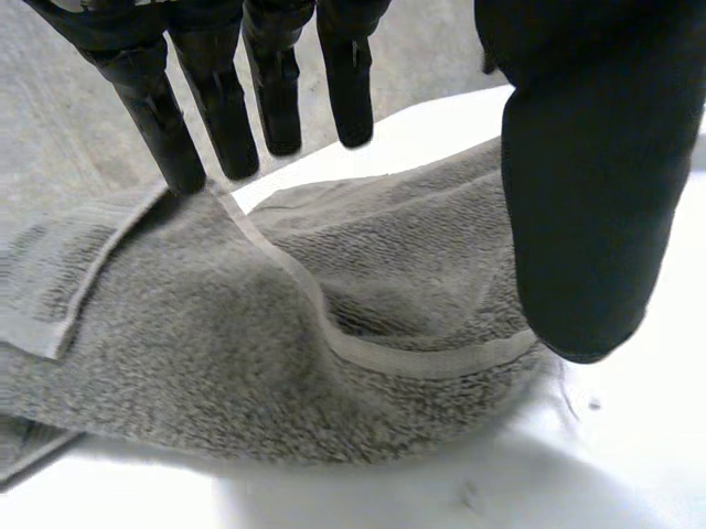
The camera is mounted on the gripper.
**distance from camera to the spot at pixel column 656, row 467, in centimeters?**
About 12.0 centimeters.

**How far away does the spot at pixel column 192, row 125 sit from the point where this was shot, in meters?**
About 0.691 meters.

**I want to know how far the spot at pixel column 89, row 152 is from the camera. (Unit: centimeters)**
About 61.4 centimeters.

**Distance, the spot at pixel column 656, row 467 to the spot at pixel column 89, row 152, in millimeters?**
About 712 millimeters.

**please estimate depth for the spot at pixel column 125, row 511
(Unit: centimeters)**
About 16.5 centimeters.

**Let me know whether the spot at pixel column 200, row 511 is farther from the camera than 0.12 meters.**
Yes.

